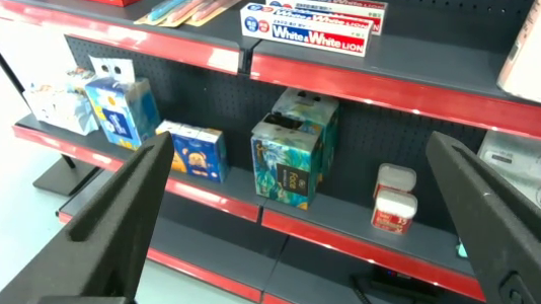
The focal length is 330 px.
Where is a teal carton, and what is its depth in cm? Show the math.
Pixel: (288, 147)
Edges: (252, 152), (319, 169)
Apparent span = √((319 − 252)² + (169 − 152)²) = 69 px
Physical span ≈ 14.6 cm
Depth = focal length × physical span ÷ apparent span = 330 × 14.6 ÷ 69 = 69.8 cm
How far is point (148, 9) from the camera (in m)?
0.619
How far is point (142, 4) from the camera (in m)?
0.636
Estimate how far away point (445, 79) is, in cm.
45.0
